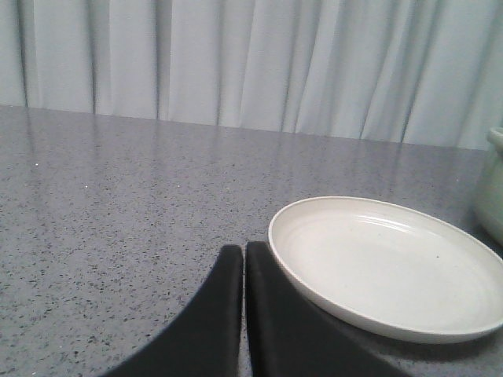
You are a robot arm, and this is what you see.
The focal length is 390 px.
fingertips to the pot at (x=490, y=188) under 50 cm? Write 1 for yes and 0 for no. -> 1
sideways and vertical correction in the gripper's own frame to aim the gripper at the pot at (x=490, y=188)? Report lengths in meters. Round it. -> It's 0.25 m to the right and 0.09 m down in the gripper's frame.
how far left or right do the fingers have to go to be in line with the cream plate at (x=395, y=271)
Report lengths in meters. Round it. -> Roughly 0.13 m to the right.
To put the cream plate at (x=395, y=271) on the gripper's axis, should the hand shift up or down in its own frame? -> Move the gripper down.
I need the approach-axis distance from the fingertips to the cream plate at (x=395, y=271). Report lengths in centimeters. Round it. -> Roughly 18 cm ahead of the tips.
